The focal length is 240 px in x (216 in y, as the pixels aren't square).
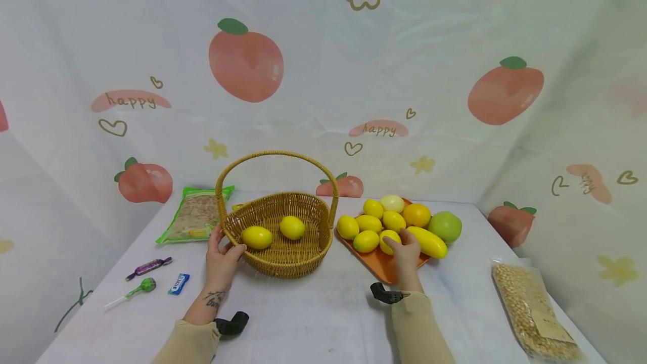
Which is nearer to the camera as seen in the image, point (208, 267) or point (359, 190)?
point (208, 267)

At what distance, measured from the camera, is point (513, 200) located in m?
0.710

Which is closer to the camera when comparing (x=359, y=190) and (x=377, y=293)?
(x=377, y=293)

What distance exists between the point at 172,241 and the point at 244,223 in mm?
168

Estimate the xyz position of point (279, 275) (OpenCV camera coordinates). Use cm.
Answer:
(-10.5, 22.8, 51.9)

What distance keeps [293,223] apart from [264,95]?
1.124ft

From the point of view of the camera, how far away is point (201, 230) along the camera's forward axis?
57.8cm

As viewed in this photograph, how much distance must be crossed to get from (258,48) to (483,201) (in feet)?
2.658

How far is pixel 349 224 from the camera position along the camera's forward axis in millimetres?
622

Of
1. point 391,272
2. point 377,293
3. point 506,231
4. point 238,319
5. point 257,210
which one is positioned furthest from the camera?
point 506,231

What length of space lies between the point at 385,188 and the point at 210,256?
1.810 ft

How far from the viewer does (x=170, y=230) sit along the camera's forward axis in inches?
22.66

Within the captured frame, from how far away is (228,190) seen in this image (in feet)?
2.369

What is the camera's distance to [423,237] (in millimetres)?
600

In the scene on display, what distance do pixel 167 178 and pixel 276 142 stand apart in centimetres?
36.4

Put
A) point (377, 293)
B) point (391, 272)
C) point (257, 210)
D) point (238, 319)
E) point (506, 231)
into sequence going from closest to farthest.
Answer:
point (238, 319)
point (377, 293)
point (391, 272)
point (257, 210)
point (506, 231)

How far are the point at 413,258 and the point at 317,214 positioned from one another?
28.1 centimetres

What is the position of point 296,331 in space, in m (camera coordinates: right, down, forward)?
(-0.056, 0.312, 0.444)

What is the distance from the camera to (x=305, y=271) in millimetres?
514

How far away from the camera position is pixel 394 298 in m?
0.463

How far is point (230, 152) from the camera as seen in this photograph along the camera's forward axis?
647 millimetres

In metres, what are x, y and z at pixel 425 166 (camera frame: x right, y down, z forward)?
(0.305, -0.053, 0.728)

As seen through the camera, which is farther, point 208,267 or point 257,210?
point 257,210
